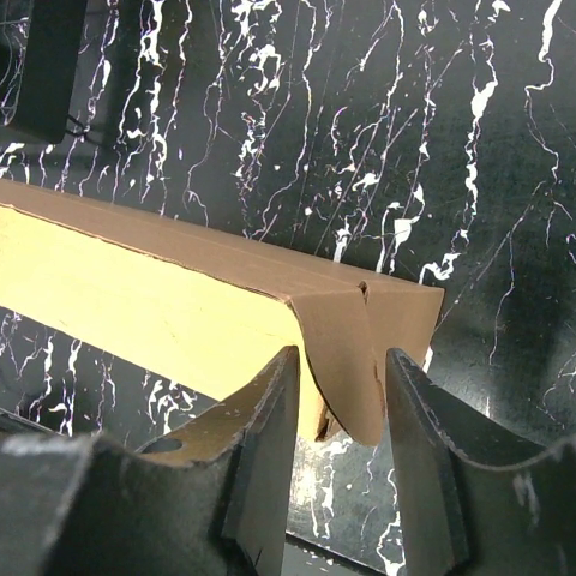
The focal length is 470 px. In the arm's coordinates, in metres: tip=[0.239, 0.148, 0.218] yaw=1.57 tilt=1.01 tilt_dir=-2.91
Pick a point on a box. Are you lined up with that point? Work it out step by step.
Box: pixel (196, 305)
Where the gripper would land if lowered straight down: (372, 351)
Error right in the image: about -0.066 m
Error up in the image: about 0.018 m
Image right, in the arm's axes = (cos(yaw), sin(yaw)) = (cos(1.57), sin(1.57)) = (0.001, 1.000)
Image up, in the arm's axes = (-sin(yaw), cos(yaw)) = (-1.000, 0.001)
Move = error right * image right + error up * image up = -0.066 * (0.001, 1.000) + 0.018 * (-1.000, 0.001) = (-0.018, -0.066) m
Target = tip + move = (0.239, 0.148) + (-0.018, -0.066) = (0.221, 0.082) m
Distance to move = sqrt((-0.018)^2 + (-0.066)^2) = 0.068 m
Lined up (within 0.02 m)? 0.068 >= 0.02, so no
